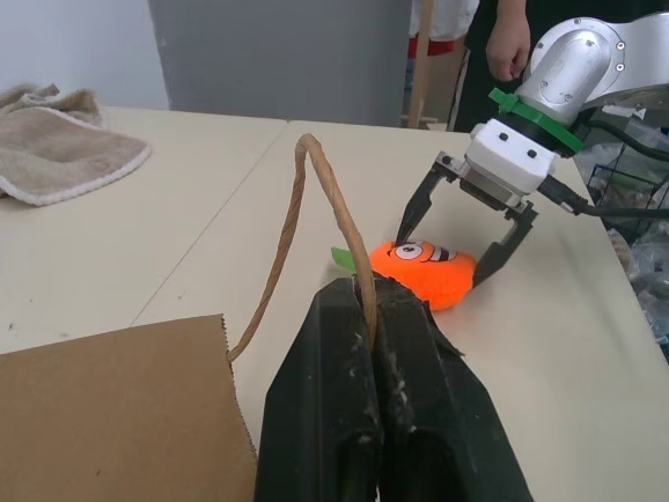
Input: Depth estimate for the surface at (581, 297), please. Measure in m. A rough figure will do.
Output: That's 0.36 m.
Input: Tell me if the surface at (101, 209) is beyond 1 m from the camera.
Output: no
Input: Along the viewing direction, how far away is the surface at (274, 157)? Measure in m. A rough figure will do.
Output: 0.56 m.
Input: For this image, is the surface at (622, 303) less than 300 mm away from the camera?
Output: no
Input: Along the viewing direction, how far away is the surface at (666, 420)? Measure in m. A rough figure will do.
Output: It's roughly 0.27 m from the lens.
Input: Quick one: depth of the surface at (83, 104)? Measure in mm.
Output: The surface at (83, 104) sits about 629 mm away.
